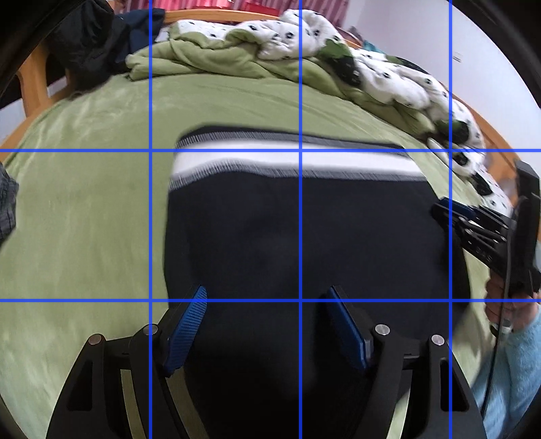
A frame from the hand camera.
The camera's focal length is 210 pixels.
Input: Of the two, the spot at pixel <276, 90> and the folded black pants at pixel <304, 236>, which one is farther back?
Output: The spot at pixel <276, 90>.
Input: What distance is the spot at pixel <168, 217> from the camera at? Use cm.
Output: ~14.8 cm.
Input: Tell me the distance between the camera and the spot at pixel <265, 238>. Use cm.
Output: ~13.1 cm.
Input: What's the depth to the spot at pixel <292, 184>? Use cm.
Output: ~16.3 cm.
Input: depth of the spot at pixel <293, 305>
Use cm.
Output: ~11.1 cm.
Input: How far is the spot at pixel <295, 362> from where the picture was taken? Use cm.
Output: ~9.3 cm.
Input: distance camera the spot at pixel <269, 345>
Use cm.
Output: ~9.8 cm.
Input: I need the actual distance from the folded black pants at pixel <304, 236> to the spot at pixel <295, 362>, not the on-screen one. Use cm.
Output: ~8.1 cm.
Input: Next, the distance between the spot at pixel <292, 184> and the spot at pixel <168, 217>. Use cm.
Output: ~10.1 cm.
